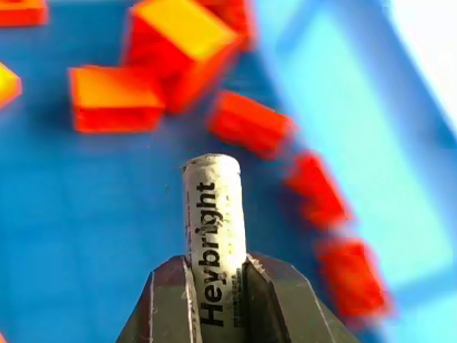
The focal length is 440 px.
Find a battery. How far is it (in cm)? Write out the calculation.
Position in the image: (211, 175)
Opposite edges: (189, 263), (245, 259)
Span in the image = sqrt((245 - 189)^2 + (263 - 259)^2) = 56 px
Real span ≈ 1.2 cm
Depth = focal length * real span / span in the image = 440 * 1.2 / 56 = 9.4 cm
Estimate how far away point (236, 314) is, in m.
0.087
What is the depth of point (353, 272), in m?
0.155
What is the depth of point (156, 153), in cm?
17.4
